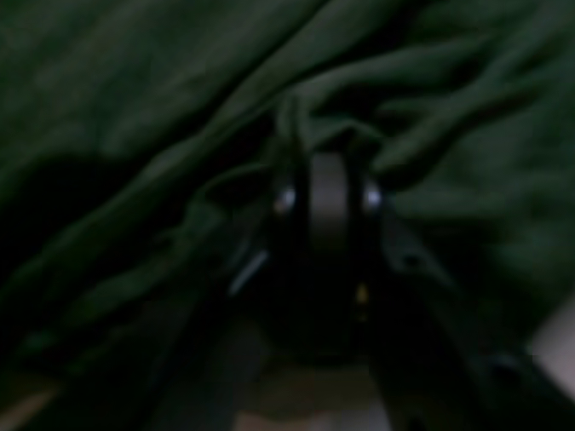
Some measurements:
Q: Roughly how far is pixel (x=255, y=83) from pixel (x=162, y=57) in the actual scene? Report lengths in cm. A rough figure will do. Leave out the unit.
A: 3
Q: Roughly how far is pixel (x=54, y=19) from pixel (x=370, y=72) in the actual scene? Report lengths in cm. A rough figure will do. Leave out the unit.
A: 11
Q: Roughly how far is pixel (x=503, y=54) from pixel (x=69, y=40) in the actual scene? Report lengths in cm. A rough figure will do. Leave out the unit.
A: 15
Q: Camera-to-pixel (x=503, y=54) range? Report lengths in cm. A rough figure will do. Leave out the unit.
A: 15
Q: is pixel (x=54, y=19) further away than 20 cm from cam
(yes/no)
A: No.
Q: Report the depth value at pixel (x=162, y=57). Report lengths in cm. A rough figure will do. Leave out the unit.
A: 16
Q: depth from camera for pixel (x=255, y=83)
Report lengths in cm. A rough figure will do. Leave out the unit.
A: 15
